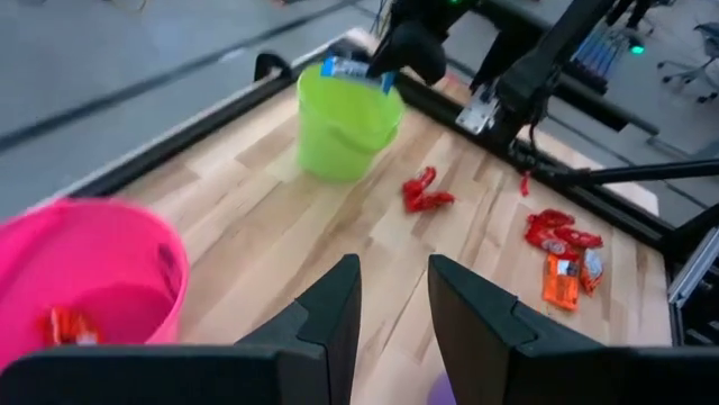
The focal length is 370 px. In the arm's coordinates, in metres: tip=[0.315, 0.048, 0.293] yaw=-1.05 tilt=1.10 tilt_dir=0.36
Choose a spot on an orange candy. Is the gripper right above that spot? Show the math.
Orange candy: pixel (67, 326)
Where the gripper would land: below the image
Offset right in the image ~ -0.191 m
Offset up in the image ~ 0.068 m
Image right, in the arm's axes = (cos(yaw), sin(yaw)) = (cos(-1.05), sin(-1.05)) = (0.498, -0.867)
Image up, in the arm's axes = (-sin(yaw), cos(yaw)) = (0.867, 0.498)
Move = offset right * image right + offset up * image up = -0.191 * (0.498, -0.867) + 0.068 * (0.867, 0.498) = (-0.036, 0.199) m
New position = tip + move = (0.315, 0.048) + (-0.036, 0.199) = (0.279, 0.247) m
Length of the move = sqrt((-0.036)**2 + 0.199**2) = 0.202 m
Lined up (within 0.02 m)? 0.202 >= 0.02, so no
